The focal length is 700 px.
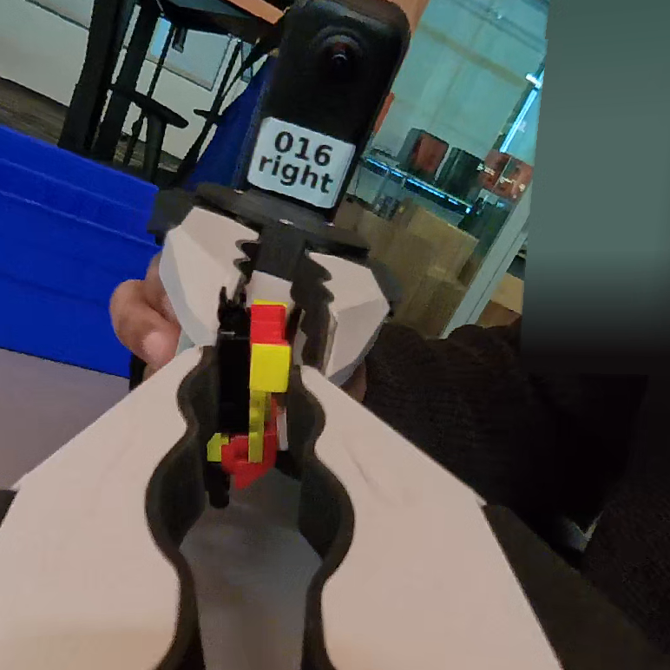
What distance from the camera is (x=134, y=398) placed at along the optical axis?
0.11 metres

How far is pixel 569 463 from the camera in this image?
1.328 feet

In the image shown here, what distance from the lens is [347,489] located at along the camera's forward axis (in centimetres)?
9.5

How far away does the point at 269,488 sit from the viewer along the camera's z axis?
44.1 centimetres

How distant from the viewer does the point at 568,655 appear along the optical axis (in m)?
0.07

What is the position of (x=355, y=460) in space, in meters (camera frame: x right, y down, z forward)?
(0.002, 0.019, 0.101)

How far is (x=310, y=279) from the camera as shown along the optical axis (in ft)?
0.78

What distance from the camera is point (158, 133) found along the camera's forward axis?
199.3 cm

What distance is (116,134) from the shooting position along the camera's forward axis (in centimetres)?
263.6

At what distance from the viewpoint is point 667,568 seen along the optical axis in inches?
10.40
